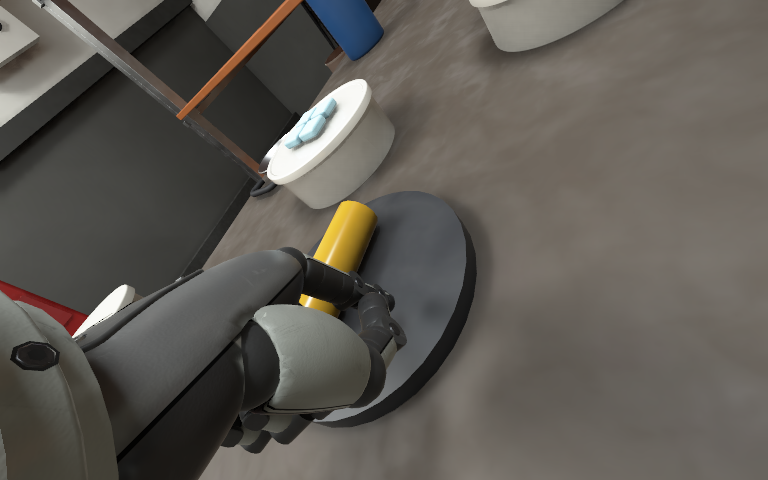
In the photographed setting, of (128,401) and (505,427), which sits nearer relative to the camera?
(128,401)

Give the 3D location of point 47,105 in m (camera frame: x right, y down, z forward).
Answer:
(-2.232, -0.892, 2.251)

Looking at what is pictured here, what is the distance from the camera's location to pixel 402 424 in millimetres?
177

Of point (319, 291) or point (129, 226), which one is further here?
point (129, 226)

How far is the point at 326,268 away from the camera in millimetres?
130

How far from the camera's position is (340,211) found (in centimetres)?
24.5

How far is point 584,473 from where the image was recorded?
0.123 m

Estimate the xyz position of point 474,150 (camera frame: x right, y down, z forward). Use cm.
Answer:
(7.4, -7.3, 27.8)

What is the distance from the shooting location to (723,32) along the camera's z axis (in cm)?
19.7

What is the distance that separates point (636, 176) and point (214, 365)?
0.683 ft

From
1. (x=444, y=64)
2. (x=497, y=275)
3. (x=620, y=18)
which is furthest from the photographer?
(x=444, y=64)

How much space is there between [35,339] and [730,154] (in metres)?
0.236

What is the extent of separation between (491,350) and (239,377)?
5.43 inches

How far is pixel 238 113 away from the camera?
330.1 centimetres

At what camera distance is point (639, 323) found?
0.458 feet

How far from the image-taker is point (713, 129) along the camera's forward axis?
0.549ft

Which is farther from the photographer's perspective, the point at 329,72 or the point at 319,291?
the point at 329,72

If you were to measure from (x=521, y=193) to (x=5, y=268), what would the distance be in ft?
10.068

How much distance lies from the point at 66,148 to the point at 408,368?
3182 millimetres

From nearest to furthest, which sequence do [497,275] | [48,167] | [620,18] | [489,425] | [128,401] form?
[128,401] < [489,425] < [497,275] < [620,18] < [48,167]

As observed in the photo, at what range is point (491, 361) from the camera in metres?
0.168

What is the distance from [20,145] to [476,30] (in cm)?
301.2

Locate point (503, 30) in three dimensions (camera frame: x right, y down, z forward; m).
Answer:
(0.111, -0.195, 0.316)
